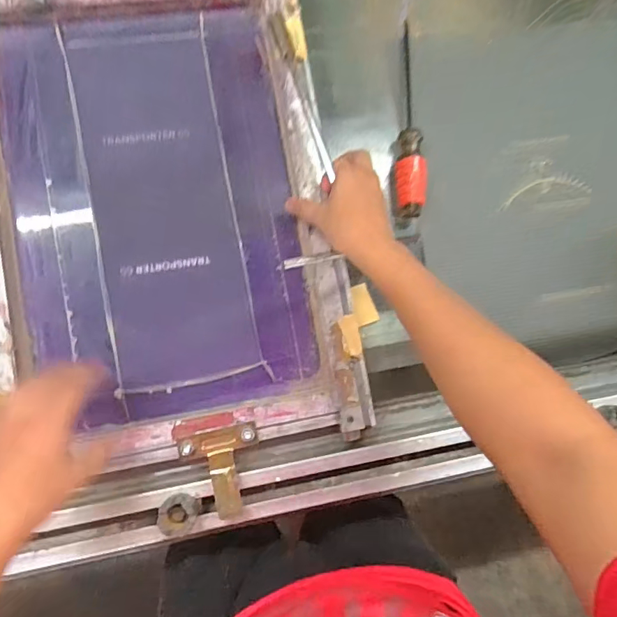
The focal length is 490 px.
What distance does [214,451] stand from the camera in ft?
1.678

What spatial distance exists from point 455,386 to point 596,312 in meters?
0.345

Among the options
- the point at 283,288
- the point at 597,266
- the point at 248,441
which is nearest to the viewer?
the point at 248,441

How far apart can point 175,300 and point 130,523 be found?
24.5cm

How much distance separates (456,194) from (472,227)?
4.6 centimetres

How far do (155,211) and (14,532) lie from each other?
34.2 centimetres

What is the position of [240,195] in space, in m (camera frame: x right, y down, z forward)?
(-0.079, -0.132, 0.567)

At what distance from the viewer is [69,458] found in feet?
1.340

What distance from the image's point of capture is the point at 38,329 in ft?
1.715

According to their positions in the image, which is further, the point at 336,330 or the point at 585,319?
the point at 585,319

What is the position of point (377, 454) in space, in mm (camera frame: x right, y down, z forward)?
(79, 166, 552)

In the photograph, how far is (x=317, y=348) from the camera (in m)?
0.564

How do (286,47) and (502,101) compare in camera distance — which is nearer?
(286,47)

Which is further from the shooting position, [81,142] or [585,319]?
[585,319]

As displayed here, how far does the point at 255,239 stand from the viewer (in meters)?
0.566

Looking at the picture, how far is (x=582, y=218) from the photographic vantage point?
0.618 metres

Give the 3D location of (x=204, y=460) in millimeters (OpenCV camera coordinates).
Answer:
(-110, 159, 510)

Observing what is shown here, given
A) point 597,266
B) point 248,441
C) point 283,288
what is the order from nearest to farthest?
point 248,441, point 283,288, point 597,266

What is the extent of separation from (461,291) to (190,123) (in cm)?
38.5

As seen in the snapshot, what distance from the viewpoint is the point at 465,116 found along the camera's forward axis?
2.054 ft

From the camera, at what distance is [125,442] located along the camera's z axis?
49.5 cm

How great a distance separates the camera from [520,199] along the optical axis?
1.999 feet
